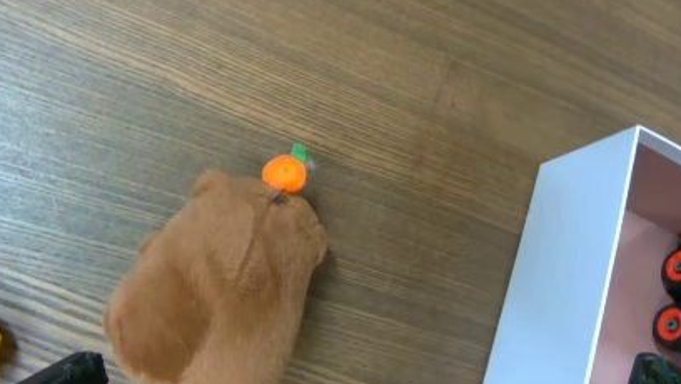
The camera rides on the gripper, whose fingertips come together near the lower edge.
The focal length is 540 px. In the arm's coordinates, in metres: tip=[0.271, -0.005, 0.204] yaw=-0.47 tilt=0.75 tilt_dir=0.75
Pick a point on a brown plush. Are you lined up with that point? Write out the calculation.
Brown plush: pixel (204, 314)
Where the gripper would land if lowered straight down: (263, 344)
Gap right in the image ≈ -0.025 m
Gap up in the image ≈ 0.012 m
Image right, in the arm's axes = (cos(yaw), sin(yaw)) = (cos(-0.47), sin(-0.47)) = (0.892, -0.453)
Image up, in the arm's axes = (-sin(yaw), cos(yaw)) = (0.453, 0.892)
Move = gap right × image right + gap up × image up = -0.025 × (0.892, -0.453) + 0.012 × (0.453, 0.892) = (-0.017, 0.022) m
New position = tip + move = (0.271, -0.005) + (-0.017, 0.022) = (0.254, 0.017) m
Length of the move = √((-0.017)² + 0.022²) = 0.028 m
Lined up (within 0.02 m)? 0.028 ≥ 0.02, so no
